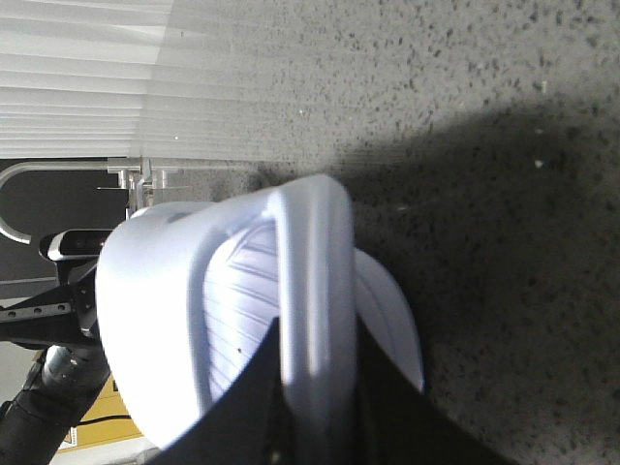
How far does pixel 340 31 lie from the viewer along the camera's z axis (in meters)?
0.21

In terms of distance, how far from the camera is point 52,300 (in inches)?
14.09

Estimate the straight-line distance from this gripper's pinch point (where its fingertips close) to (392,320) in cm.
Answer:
4.1

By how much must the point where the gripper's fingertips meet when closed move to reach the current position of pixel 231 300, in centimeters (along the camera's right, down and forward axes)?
(-2.4, -1.0, 1.8)

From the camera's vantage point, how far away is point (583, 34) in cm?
10.4

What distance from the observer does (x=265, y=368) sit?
87 mm

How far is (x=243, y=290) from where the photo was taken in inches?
5.27

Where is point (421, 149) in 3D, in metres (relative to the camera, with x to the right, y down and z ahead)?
(0.038, -0.024, 0.158)

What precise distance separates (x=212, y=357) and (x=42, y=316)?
10.88 inches

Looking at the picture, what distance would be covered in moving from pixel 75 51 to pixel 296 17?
0.69m

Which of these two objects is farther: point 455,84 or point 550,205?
point 455,84

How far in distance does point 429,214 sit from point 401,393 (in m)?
0.09

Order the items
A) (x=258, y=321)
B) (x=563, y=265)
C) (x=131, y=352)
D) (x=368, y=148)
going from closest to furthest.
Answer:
(x=563, y=265)
(x=258, y=321)
(x=131, y=352)
(x=368, y=148)

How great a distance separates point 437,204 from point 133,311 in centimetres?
10.4

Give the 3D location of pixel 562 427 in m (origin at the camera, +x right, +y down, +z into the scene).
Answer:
(0.060, 0.048, 0.112)

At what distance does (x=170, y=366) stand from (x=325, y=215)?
77 mm

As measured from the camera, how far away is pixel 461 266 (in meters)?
0.14

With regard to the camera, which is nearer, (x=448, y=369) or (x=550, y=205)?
(x=550, y=205)

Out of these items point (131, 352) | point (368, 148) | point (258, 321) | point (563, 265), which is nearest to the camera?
point (563, 265)

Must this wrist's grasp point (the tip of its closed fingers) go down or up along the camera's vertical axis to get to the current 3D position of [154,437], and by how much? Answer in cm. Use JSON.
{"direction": "down", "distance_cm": 3.4}

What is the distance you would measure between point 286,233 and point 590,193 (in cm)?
6.8

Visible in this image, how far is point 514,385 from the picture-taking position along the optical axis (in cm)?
12.5

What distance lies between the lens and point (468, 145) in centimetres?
13.7

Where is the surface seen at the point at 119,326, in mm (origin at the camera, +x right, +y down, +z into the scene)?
(-65, 36, 165)

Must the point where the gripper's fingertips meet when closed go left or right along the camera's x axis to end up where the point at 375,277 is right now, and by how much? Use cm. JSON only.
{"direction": "right", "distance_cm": 2.0}

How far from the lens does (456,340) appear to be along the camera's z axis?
0.475ft
